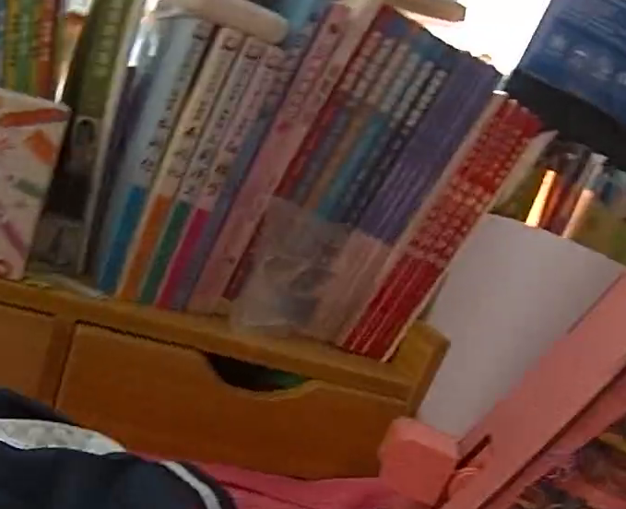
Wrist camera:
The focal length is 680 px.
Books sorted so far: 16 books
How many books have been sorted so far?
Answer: So far, 16 books have been sorted.
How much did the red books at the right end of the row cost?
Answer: I can't tell what the red books cost from this photo.
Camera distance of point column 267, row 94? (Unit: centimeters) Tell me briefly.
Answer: Depth: 39.3 centimeters.
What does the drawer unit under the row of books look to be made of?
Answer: Light brown wood
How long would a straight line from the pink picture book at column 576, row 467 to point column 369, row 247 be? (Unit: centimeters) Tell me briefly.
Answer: They're about 20.8 centimeters apart.
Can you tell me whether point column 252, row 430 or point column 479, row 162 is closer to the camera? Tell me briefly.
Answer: Point column 252, row 430 is closest.
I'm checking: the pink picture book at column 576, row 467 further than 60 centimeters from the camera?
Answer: no
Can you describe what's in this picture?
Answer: A tilted, slightly blurry view shows a row of colorful books leaning on top of a wooden drawer unit, with dark and pink fabric in front and a pink object at the lower right.
